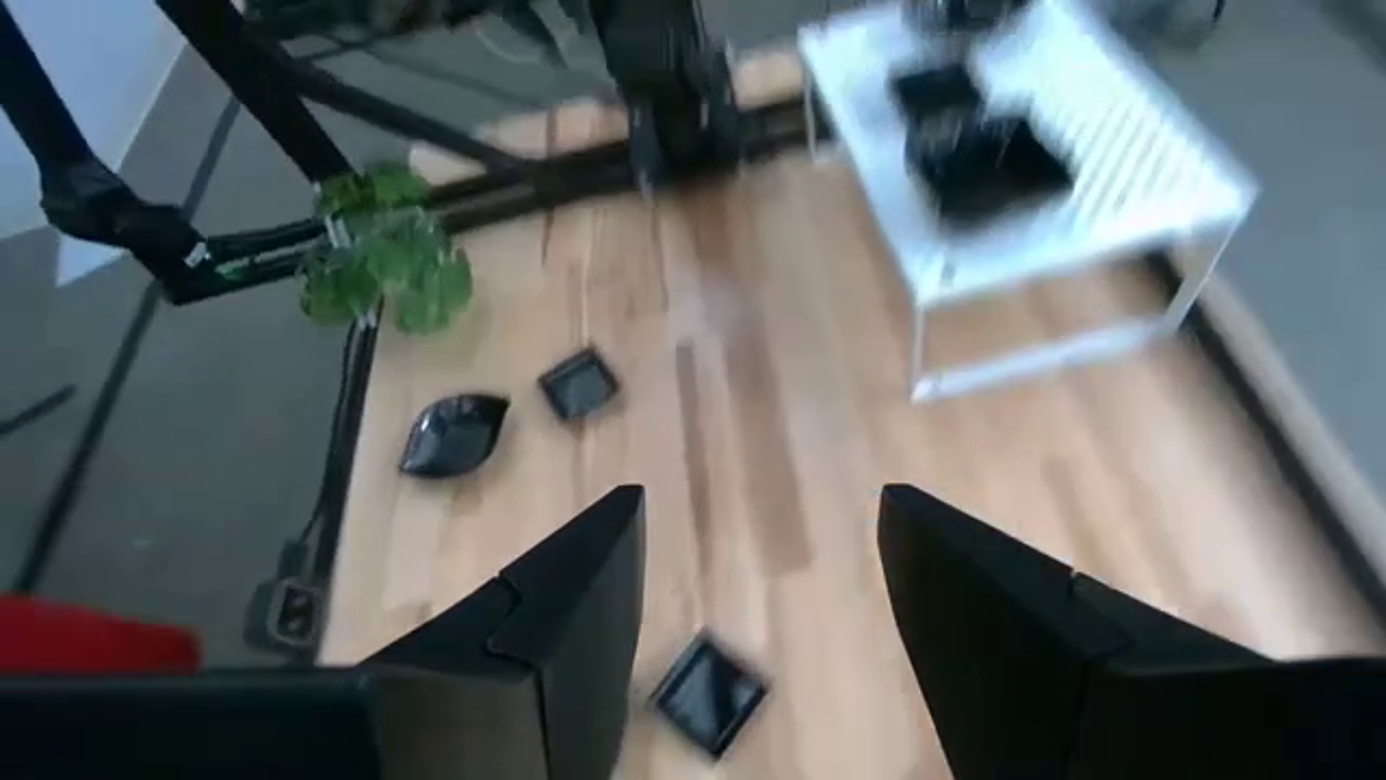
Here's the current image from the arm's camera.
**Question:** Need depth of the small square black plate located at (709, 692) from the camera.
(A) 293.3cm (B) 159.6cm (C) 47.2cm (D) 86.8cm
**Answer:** C

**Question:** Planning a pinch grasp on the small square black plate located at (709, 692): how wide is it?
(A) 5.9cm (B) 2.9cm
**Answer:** A

